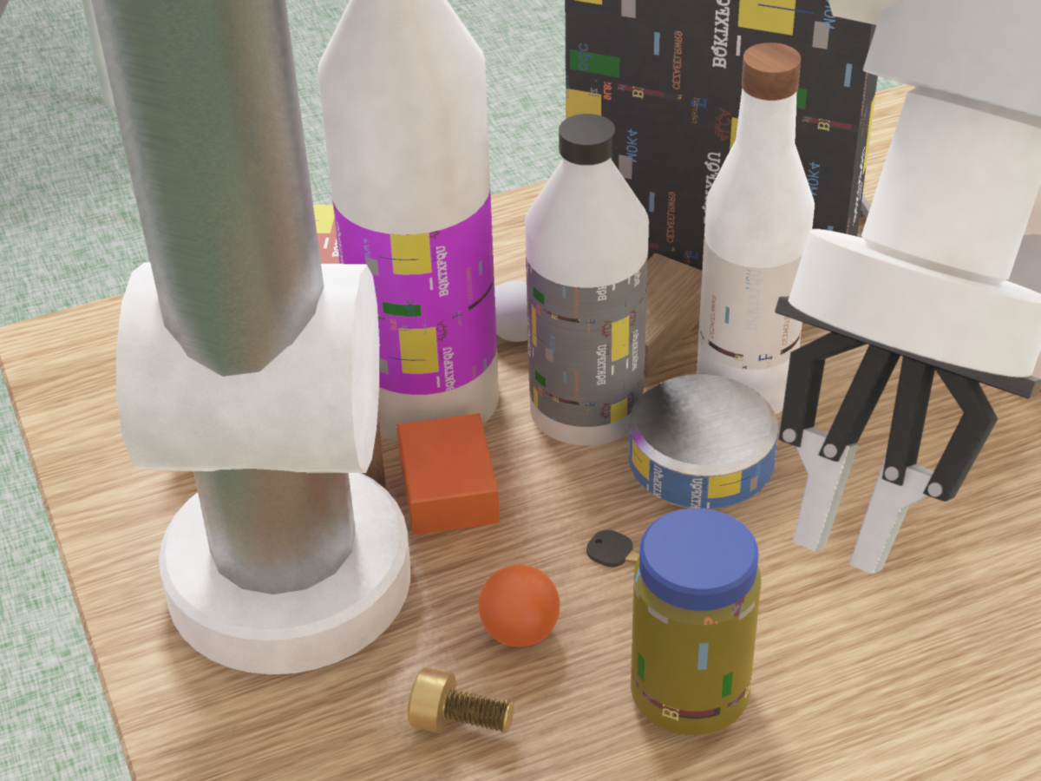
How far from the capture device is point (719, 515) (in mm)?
845

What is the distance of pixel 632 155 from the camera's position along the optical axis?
1.095 meters

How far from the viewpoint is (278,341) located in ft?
2.642

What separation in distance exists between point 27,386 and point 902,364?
67.5 centimetres

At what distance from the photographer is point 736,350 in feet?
3.350

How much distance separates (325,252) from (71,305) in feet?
4.626

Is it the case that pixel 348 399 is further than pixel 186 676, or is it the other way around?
pixel 186 676

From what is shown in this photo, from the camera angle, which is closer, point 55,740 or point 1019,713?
point 1019,713

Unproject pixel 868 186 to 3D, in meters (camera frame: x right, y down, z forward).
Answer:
(0.244, -0.143, 1.233)

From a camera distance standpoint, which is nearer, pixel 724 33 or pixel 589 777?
pixel 589 777

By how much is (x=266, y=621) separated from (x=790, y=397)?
0.394 meters

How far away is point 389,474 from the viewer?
3.371 feet

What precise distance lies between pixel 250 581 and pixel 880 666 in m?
0.330

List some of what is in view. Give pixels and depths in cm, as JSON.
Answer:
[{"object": "jar", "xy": [694, 620], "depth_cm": 82.0}, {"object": "bolt", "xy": [453, 705], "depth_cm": 87.4}]

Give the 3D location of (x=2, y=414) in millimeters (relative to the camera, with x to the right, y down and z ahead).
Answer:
(-662, 30, 2247)

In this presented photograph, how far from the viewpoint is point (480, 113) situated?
36.40 inches

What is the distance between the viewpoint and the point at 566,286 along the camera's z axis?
0.965 m

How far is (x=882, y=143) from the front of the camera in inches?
50.07
